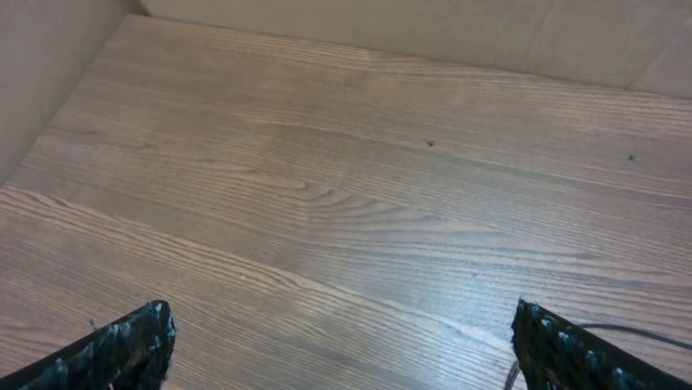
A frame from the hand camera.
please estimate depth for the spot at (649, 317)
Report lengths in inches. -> 14.9 in
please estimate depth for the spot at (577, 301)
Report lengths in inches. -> 15.5 in
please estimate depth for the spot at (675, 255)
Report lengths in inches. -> 15.8 in
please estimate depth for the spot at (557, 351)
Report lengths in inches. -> 3.0 in
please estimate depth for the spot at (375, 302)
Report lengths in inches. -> 16.4 in
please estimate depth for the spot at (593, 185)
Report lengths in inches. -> 17.5 in
